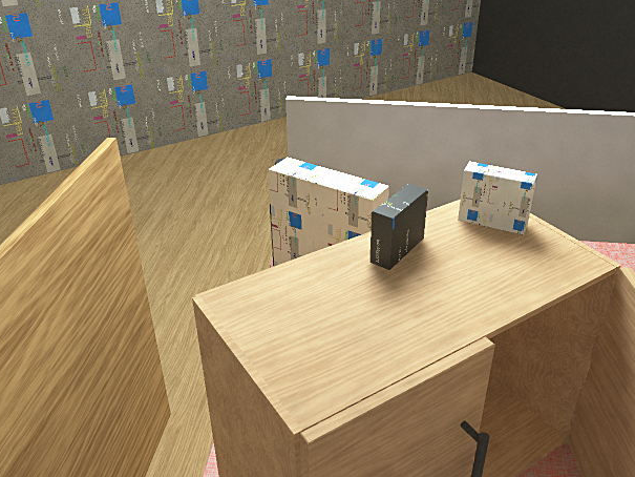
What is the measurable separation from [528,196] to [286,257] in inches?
18.30

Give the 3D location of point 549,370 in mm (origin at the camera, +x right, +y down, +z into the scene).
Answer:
(330, 188, 883)

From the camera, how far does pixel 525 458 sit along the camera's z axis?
34.39 inches

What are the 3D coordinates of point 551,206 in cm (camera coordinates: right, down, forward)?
(55.7, -7.6, 146.9)

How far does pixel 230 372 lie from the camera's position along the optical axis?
652mm

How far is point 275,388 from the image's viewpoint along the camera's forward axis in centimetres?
58.2

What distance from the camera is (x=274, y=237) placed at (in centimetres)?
108.6

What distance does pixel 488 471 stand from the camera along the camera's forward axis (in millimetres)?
858

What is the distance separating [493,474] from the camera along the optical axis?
2.802 feet

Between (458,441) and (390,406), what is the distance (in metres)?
0.15

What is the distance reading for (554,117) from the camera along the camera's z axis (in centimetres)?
135.0

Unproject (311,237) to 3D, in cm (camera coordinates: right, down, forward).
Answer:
(-1.0, -0.1, 103.8)

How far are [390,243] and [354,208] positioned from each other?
10.02 inches

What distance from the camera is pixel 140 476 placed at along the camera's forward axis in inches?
64.08

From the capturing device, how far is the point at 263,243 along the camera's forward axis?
2.56 metres

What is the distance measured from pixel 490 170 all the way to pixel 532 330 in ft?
0.85

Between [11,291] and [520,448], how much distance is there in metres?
0.81
